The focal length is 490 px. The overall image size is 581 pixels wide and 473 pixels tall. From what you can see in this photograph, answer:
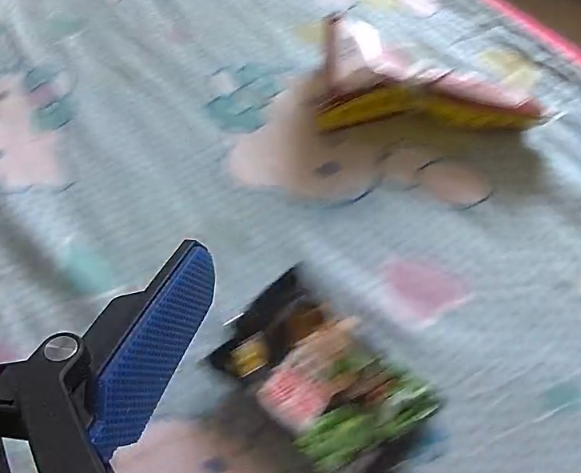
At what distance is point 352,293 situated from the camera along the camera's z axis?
0.652ft

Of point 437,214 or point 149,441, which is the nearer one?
point 149,441

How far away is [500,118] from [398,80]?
0.057 metres

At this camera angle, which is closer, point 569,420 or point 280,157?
point 569,420

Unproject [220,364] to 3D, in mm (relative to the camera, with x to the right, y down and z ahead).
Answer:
(-26, 46, 170)

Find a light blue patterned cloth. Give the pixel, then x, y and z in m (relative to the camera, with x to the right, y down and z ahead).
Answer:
(41, 23), at (-0.169, -0.122, 0.270)

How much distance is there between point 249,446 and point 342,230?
99 millimetres

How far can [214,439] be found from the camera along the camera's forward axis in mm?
170

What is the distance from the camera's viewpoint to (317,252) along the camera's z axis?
0.207 meters

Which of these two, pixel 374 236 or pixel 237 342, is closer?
pixel 237 342

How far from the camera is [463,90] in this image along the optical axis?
8.55 inches

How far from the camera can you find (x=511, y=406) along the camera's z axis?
17.3 cm

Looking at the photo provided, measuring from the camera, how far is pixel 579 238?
20.7 cm

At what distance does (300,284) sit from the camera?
18.0 centimetres

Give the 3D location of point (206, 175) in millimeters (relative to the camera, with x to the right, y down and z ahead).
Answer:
(-39, -26, 223)

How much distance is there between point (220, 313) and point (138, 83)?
0.434ft

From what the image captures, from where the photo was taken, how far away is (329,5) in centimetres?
27.8

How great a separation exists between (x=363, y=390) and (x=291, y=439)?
0.032m
